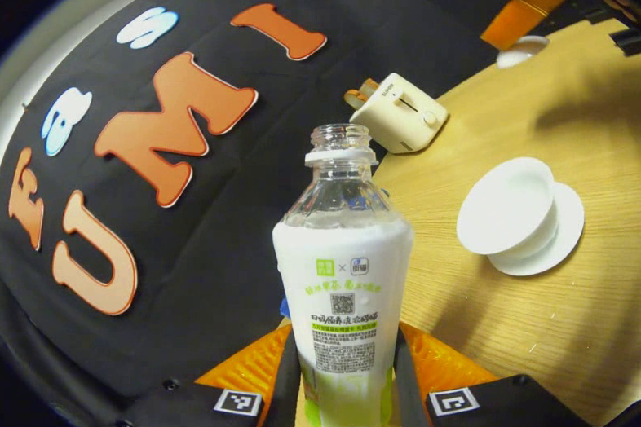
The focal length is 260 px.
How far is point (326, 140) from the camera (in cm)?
10.1
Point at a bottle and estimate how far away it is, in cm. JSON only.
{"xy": [341, 236], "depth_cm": 8.5}
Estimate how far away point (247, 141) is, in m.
0.610
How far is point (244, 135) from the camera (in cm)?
60.5
